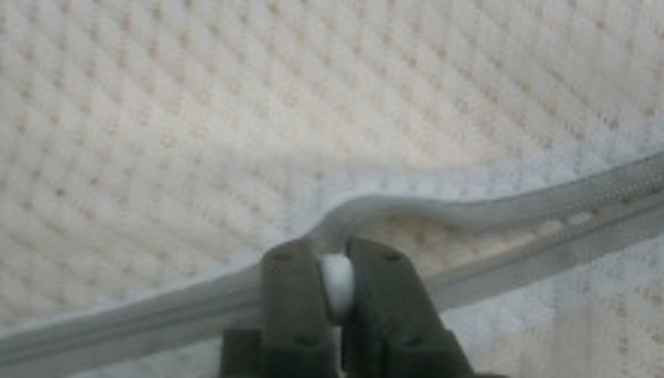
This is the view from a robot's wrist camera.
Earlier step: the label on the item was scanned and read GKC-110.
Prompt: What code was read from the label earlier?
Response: GKC-110

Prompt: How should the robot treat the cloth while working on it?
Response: Pull gently, avoid snagging it

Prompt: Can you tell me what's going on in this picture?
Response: A dark two-fingered gripper holds a small white item beside a partly open grey zipper on pale, textured fabric.

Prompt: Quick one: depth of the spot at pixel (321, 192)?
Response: About 13.7 centimeters from the camera.

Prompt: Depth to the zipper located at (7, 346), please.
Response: Maybe 12.5 centimeters.

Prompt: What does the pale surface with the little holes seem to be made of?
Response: Woven or mesh fabric

